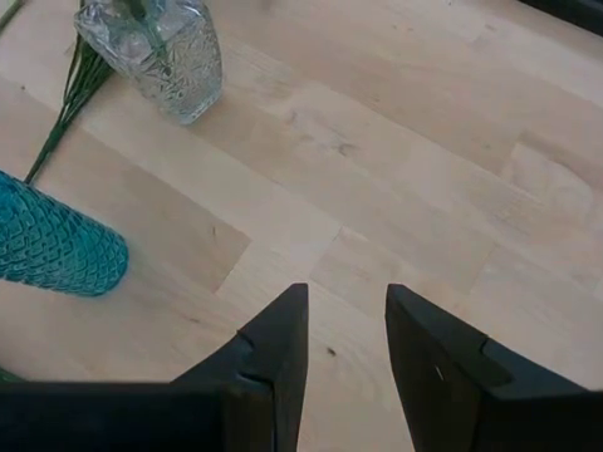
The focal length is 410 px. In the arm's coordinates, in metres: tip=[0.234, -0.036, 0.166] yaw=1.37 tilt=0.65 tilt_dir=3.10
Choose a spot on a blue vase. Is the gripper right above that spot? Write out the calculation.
Blue vase: pixel (47, 249)
Spot straight below the gripper: (359, 326)
Gap right in the picture ~ -0.171 m
Gap up in the picture ~ 0.039 m
Picture right, in the arm's axes = (cos(yaw), sin(yaw)) = (cos(1.37), sin(1.37)) = (0.199, 0.980)
Picture up, in the arm's axes = (-sin(yaw), cos(yaw)) = (-0.980, 0.199)
Move = gap right * picture right + gap up * picture up = -0.171 * (0.199, 0.980) + 0.039 * (-0.980, 0.199) = (-0.072, -0.160) m
Goal = tip + move = (0.234, -0.036) + (-0.072, -0.160) = (0.162, -0.196) m
Length of the move = sqrt((-0.072)**2 + (-0.160)**2) = 0.175 m
Lined up (within 0.02 m)? 0.175 >= 0.02, so no
